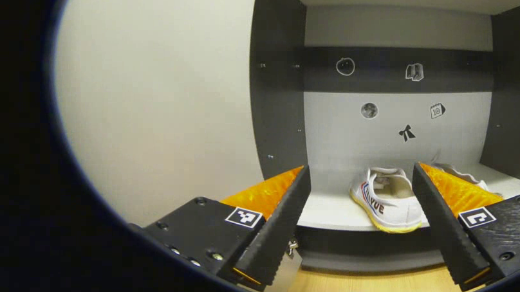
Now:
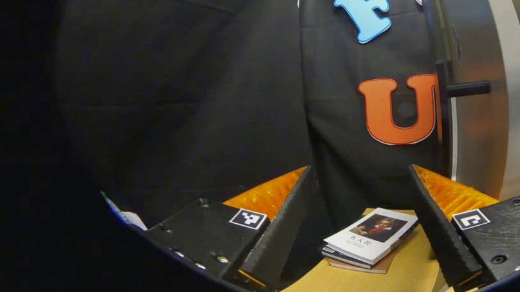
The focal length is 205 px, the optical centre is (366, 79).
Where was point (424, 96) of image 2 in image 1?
hidden
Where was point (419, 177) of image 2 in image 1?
on the gripper
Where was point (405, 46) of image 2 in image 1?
hidden
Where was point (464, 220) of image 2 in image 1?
on the gripper
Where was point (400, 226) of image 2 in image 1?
hidden
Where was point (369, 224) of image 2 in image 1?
hidden
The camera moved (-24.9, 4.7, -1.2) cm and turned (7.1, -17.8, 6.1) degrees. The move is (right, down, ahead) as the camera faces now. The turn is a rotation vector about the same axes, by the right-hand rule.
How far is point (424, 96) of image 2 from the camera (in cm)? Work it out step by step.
In image 1: hidden, so can't triangulate
Depth by eye ≈ 79.2 cm
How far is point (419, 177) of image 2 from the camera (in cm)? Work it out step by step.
In image 1: it moves with the camera, so can't triangulate
Depth by eye ≈ 12.0 cm
